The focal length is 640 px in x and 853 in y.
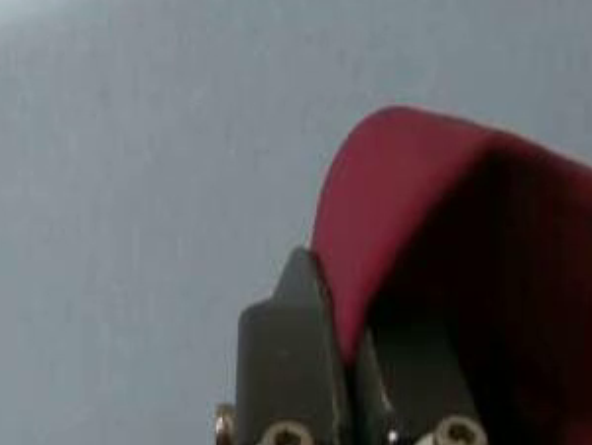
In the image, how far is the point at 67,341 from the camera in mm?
465

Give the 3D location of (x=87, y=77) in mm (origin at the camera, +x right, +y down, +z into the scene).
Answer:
(-143, -73, 436)

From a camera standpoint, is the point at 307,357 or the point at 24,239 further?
the point at 24,239

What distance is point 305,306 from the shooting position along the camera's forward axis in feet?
0.382

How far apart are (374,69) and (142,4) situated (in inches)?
6.48

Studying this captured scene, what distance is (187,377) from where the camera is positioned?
0.485 metres

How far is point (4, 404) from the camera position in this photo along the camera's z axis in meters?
0.465

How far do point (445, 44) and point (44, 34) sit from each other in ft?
0.913

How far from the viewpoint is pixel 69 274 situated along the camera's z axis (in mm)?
457

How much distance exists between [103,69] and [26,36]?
0.052 m

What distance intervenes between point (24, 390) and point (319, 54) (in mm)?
287

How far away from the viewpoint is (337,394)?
0.320 feet

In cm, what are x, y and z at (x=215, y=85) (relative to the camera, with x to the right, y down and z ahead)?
(-5.7, -7.1, 45.1)

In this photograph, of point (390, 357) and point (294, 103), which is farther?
point (294, 103)

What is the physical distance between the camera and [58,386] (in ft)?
1.543

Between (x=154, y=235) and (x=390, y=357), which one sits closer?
(x=390, y=357)

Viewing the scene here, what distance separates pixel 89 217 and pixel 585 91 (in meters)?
0.373

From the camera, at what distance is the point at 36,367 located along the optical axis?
465mm

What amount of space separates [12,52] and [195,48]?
0.122 m

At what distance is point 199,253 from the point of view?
18.49 inches

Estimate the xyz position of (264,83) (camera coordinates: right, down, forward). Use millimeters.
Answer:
(-23, -72, 456)
